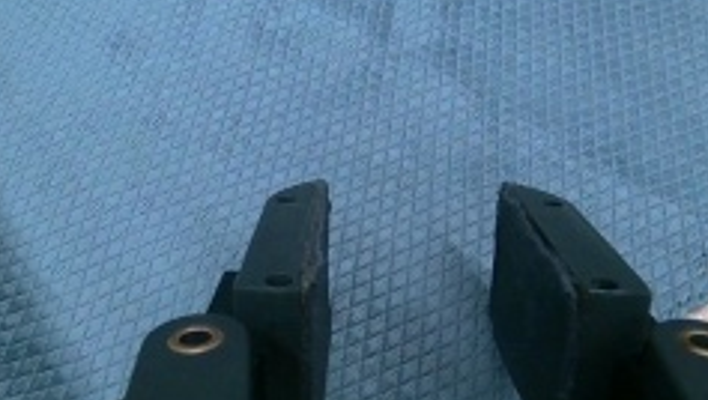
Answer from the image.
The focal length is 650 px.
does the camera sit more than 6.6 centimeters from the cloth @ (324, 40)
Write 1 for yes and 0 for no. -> 1
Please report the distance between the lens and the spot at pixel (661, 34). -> 14.0 centimeters
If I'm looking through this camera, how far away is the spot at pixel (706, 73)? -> 13.4 centimeters
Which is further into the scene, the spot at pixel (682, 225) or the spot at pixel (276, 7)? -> the spot at pixel (276, 7)
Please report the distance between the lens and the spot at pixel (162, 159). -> 12.7 centimeters
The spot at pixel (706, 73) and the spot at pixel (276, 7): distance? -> 9.3 centimeters
